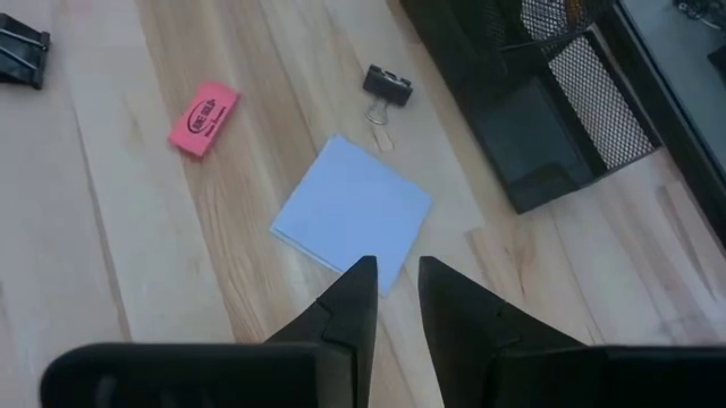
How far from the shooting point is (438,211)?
0.812 ft

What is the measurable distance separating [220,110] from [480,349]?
0.201 m

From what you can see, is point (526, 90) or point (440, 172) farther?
point (526, 90)

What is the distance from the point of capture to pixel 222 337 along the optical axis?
18.8 centimetres

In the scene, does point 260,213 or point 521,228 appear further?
point 521,228

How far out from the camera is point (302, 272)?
8.24 inches

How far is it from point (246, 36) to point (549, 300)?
0.890 ft

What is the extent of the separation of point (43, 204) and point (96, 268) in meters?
0.042

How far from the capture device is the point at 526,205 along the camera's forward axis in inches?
10.15

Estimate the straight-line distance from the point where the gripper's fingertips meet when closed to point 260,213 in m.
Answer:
0.125

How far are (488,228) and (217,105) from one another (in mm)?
191

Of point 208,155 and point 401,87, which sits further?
point 401,87

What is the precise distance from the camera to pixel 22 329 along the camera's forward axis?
0.165 metres

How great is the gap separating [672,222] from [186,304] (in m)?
0.377

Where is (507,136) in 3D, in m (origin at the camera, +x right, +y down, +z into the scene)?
(0.109, -0.052, 0.281)

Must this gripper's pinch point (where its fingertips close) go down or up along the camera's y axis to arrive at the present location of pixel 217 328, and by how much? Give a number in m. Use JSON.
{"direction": "down", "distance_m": 0.044}

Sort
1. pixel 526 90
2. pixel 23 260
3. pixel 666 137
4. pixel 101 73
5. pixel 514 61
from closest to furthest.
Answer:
pixel 23 260 < pixel 101 73 < pixel 514 61 < pixel 526 90 < pixel 666 137

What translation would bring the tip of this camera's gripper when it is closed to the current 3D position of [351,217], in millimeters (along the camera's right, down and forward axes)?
(-18, -11, 114)

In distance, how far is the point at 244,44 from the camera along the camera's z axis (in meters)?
0.242

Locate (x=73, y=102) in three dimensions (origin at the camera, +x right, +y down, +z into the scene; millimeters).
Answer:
(-158, -56, 199)

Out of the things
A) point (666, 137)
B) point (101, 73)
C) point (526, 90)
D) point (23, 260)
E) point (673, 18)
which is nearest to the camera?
point (23, 260)

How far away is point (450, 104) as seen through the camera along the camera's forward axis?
27.9 centimetres

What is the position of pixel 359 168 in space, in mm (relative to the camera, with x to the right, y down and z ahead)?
(-3, -23, 235)

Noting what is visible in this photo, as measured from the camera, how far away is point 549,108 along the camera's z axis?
1.003ft

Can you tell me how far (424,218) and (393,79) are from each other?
96 mm

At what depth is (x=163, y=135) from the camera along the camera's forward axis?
0.209m

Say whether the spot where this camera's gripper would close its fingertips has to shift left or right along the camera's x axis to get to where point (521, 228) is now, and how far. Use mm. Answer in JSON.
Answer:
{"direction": "right", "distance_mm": 102}
